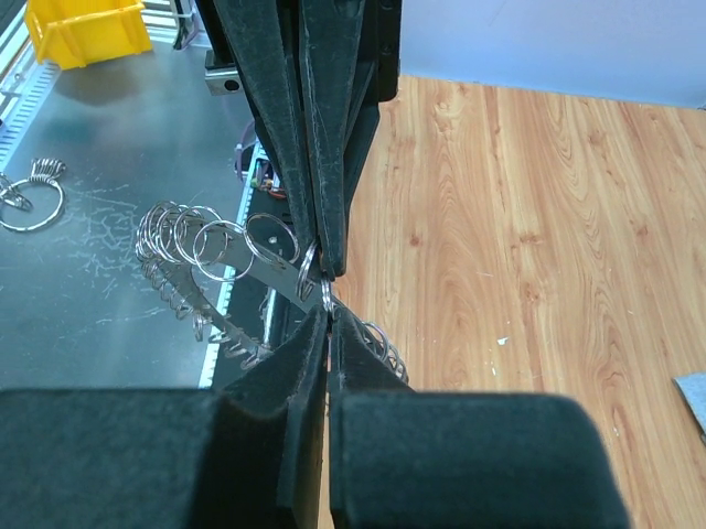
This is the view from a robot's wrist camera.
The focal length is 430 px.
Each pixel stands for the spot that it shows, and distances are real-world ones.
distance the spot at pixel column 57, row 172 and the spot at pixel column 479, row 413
That's roughly 72.0 cm.
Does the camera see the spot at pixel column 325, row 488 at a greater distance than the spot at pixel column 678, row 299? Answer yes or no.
no
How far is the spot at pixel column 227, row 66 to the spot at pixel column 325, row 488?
That's roughly 16.3 cm.
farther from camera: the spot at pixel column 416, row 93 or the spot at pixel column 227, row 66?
The spot at pixel column 416, row 93 sits farther back.
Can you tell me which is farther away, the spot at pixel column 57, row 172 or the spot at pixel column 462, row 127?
I'd go with the spot at pixel column 462, row 127.
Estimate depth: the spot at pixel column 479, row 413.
Estimated at 3.3 cm.
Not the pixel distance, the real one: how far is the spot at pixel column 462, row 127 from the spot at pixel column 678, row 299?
~40.4 cm
